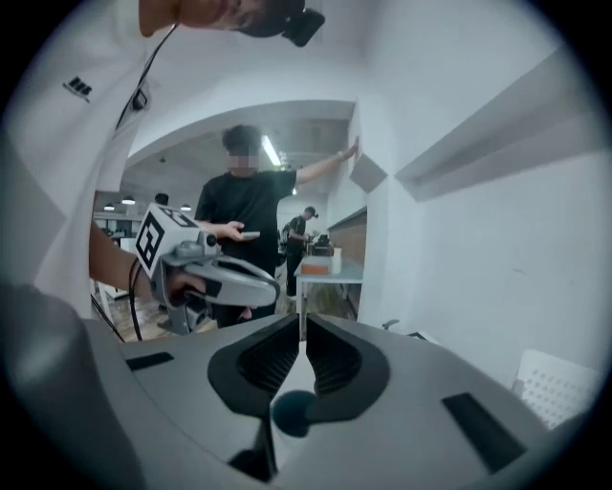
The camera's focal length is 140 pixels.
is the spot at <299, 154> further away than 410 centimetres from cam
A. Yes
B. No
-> B
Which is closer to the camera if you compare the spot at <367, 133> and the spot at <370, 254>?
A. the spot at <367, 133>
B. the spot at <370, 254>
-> A
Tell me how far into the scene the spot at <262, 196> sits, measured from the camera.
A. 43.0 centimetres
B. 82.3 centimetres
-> B
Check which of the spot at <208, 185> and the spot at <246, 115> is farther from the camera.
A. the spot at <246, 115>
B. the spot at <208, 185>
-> A
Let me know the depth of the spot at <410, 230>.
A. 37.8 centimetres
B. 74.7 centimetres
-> B
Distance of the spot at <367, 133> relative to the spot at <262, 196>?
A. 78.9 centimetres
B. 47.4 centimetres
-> A
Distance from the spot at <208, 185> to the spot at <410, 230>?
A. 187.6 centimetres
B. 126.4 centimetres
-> B
